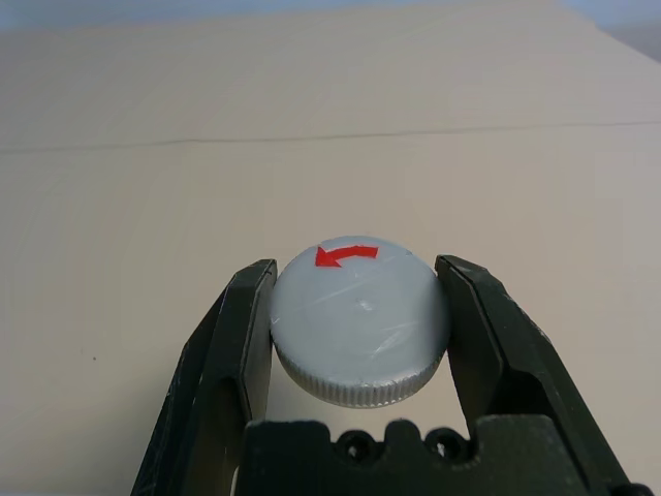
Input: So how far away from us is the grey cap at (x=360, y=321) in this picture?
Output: I'd estimate 10.6 cm.
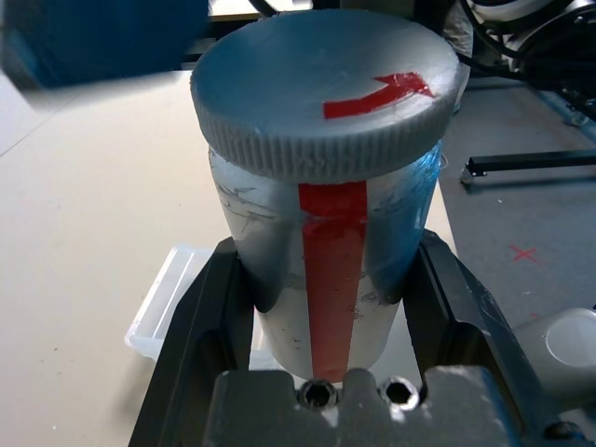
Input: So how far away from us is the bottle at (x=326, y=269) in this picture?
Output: I'd estimate 8.1 cm.
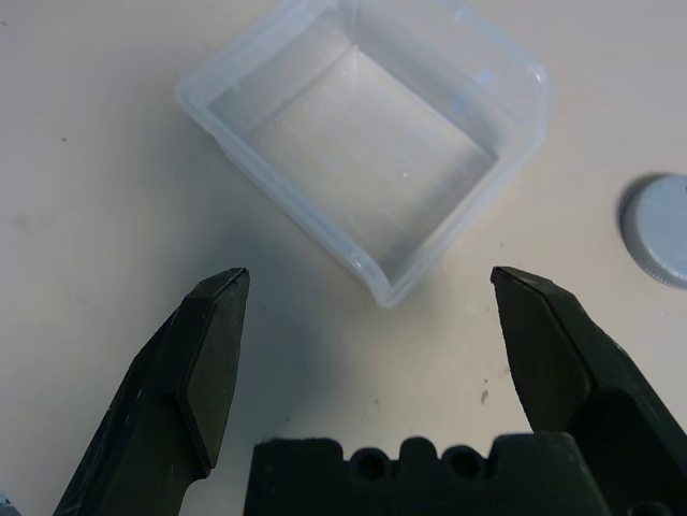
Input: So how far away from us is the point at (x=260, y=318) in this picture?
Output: I'd estimate 16.5 cm.
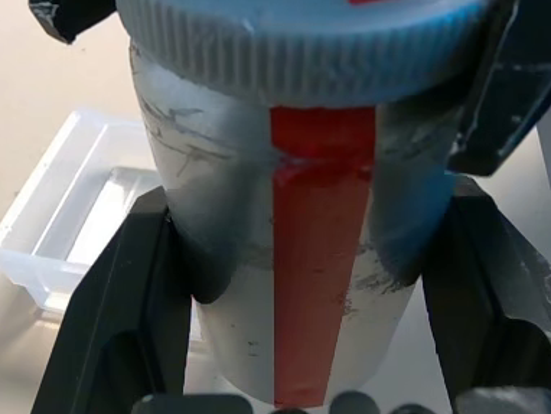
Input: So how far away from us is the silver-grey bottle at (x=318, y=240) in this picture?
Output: I'd estimate 8.3 cm.
